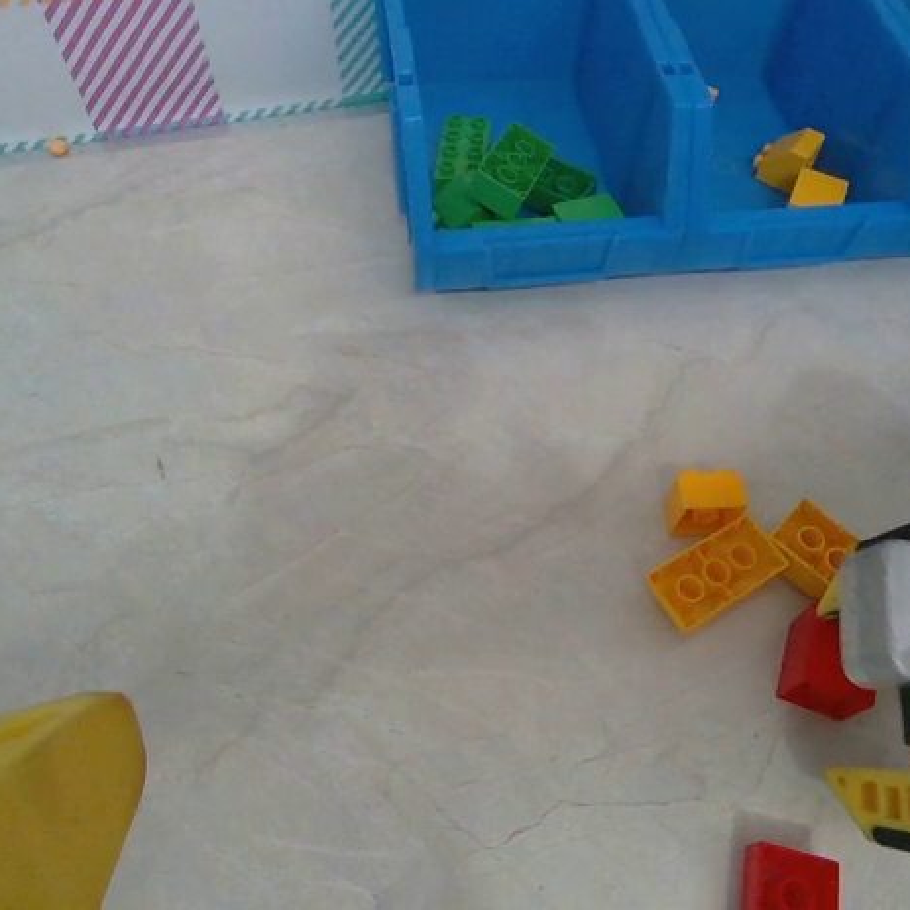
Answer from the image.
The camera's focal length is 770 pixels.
(1) If a pan meant to centre the red block at (816, 684) went the right way but far too far, which edge of the view would the red block at (816, 684) drift toward, right or left?
Solution: left
(2) If the column index for the green brick at (502, 183) were accidentally copied from the red block at (816, 684), would it be too large or too small, with columns numbered left to right?
Solution: too large
